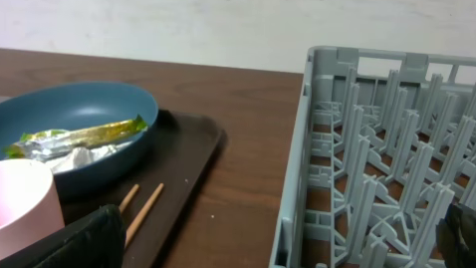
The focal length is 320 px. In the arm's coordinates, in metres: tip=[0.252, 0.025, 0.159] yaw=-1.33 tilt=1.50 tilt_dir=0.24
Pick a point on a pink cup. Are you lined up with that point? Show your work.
Pink cup: pixel (6, 206)
Going straight down, the gripper lands: below the image
Gap right in the image ≈ -0.202 m
Gap up in the image ≈ 0.108 m
Image right, in the arm's axes = (cos(yaw), sin(yaw)) = (cos(-1.33), sin(-1.33)) = (0.238, -0.971)
Image up, in the arm's axes = (-sin(yaw), cos(yaw)) = (0.971, 0.238)
Move = gap right × image right + gap up × image up = -0.202 × (0.238, -0.971) + 0.108 × (0.971, 0.238) = (0.057, 0.222) m
Goal = tip + move = (0.252, 0.025) + (0.057, 0.222) = (0.309, 0.247) m
Distance to move = √(0.057² + 0.222²) = 0.229 m
Lined up (within 0.02 m)? 0.229 ≥ 0.02, so no
